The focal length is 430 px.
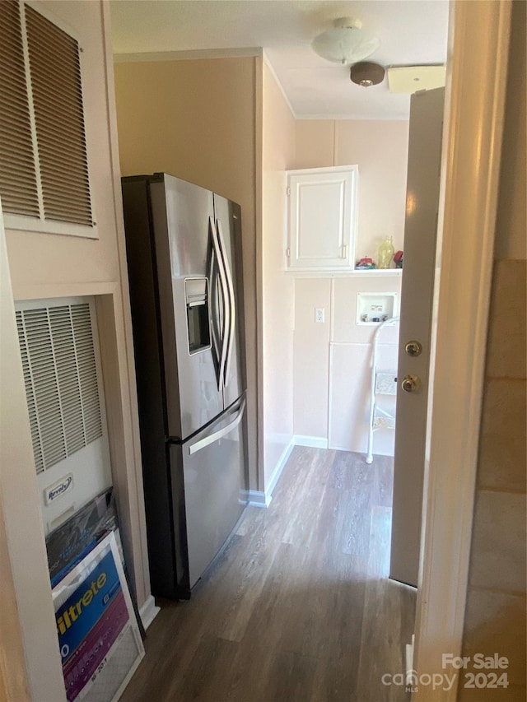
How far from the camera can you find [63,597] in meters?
1.31

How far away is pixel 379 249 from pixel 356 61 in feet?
4.02

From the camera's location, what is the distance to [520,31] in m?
0.57

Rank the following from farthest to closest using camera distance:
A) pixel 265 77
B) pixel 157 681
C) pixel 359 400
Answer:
1. pixel 359 400
2. pixel 265 77
3. pixel 157 681

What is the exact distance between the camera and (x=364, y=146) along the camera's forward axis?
302 cm

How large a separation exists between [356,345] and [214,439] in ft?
5.27

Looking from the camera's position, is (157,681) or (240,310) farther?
(240,310)

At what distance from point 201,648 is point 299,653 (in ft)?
1.25

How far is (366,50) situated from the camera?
2.03 meters

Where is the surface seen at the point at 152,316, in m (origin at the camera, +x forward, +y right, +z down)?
(1.67, -0.43, -0.13)

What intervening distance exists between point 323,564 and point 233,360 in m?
1.11

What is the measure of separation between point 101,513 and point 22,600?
2.41 feet

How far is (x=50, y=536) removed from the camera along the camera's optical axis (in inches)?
51.3

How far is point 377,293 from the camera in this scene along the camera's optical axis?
123 inches

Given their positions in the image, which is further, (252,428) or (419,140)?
(252,428)

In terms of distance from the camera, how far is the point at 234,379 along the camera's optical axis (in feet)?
7.34

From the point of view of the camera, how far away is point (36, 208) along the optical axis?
44.7 inches

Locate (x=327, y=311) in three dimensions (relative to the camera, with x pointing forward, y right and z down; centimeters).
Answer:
(325, 48, -30)

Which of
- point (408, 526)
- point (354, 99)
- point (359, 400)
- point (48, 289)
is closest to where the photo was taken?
point (48, 289)

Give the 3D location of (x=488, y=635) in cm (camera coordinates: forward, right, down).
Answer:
(71, 37, 47)

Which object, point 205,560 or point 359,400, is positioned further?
point 359,400

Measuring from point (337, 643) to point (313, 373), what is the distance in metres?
1.93

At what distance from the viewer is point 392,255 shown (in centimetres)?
303
